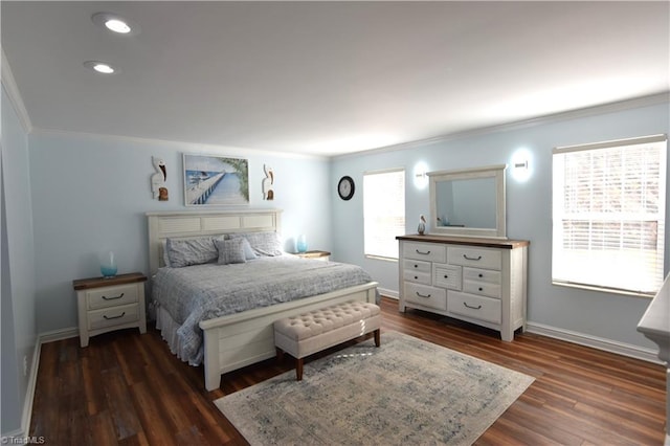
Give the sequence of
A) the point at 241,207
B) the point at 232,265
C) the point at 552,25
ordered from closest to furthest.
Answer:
1. the point at 552,25
2. the point at 232,265
3. the point at 241,207

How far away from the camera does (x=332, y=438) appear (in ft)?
6.92

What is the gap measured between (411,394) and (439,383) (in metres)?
0.29

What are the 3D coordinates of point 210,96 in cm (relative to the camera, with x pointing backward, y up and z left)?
(-276, 103, 102)

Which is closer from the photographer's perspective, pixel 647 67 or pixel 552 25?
pixel 552 25

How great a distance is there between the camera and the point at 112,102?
284 centimetres

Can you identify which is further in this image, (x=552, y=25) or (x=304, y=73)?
(x=304, y=73)

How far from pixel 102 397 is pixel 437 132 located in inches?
169

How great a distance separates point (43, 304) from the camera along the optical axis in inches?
146

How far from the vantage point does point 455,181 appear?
439 centimetres

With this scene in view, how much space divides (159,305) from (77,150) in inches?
79.5

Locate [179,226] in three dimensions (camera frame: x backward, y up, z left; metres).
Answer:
(-4.51, -0.05, 2.08)

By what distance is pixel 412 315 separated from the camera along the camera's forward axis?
14.6 feet

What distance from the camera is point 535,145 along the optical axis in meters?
3.70

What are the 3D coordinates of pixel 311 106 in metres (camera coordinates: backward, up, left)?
(-3.07, 1.06, 0.21)

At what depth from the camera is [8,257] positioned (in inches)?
80.4

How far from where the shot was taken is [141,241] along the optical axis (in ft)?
14.2

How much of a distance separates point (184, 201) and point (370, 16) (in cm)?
383

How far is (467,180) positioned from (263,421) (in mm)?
3498

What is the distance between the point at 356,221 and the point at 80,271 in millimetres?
3907

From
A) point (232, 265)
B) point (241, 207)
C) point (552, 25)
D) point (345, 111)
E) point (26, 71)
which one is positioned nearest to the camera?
point (552, 25)

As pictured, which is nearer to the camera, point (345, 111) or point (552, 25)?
point (552, 25)

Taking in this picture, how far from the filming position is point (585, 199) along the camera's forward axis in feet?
11.1
